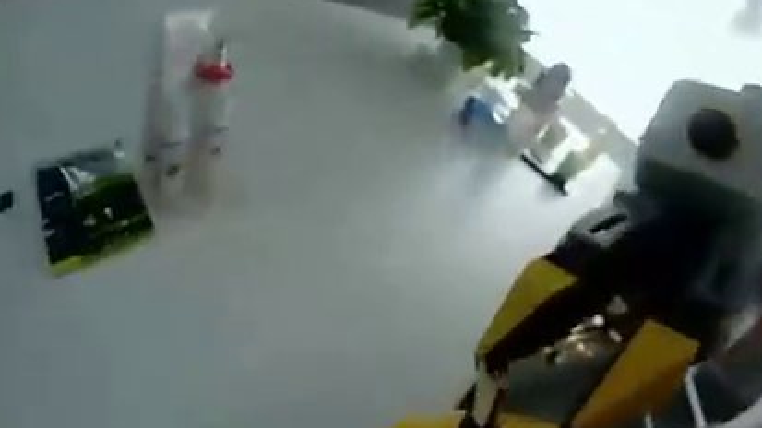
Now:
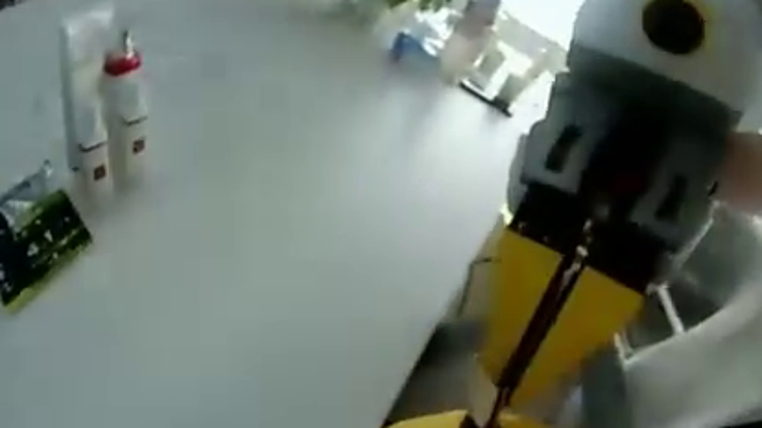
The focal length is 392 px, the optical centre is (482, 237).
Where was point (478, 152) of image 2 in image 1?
[533, 226]
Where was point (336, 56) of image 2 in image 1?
[409, 109]
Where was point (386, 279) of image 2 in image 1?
[431, 333]
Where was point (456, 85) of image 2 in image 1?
[518, 156]
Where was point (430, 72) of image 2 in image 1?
[496, 140]
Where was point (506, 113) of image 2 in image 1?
[562, 191]
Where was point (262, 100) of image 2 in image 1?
[335, 139]
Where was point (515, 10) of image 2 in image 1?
[580, 87]
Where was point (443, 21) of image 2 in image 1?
[512, 90]
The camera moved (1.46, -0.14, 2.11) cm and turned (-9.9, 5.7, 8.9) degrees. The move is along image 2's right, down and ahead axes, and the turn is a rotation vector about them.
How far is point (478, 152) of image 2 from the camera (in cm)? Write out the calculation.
Match in image 1: (533, 226)
Lens distortion: small
Corrected for the turn = (533, 226) rotated by (9.9, -5.7, -8.9) degrees = (487, 153)
Parallax in x = 487 - 478 = 9 px, too small to triangulate
Depth by eye ≈ 72.7 cm
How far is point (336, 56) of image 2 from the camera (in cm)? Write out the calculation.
Match in image 1: (409, 109)
Lens distortion: too large to triangulate
Depth by eye ≈ 70.9 cm
